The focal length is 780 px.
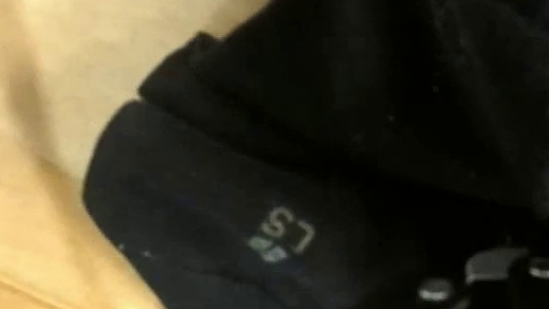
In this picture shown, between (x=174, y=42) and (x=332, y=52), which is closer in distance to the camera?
(x=332, y=52)

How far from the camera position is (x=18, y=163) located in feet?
0.682

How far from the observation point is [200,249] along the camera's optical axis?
0.169m

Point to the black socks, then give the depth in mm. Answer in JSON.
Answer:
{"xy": [486, 16], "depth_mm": 125}

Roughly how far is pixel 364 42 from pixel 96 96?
7.5 cm

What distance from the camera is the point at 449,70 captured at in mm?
140

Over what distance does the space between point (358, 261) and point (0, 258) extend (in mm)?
104

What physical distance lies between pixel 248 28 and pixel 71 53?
0.161 feet

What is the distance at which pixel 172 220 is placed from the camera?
16.8 cm

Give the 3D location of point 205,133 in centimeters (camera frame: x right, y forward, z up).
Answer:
(-1.4, 16.8, 0.4)

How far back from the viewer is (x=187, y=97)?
0.557ft

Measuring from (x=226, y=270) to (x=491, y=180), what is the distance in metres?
0.060

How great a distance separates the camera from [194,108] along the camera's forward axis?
0.556ft

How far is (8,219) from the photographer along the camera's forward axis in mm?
214

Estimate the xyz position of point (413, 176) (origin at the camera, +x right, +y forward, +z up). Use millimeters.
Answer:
(27, 152, -4)

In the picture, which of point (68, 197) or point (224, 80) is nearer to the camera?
point (224, 80)

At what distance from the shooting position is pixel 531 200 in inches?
5.26

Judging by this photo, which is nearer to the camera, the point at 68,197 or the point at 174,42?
the point at 174,42
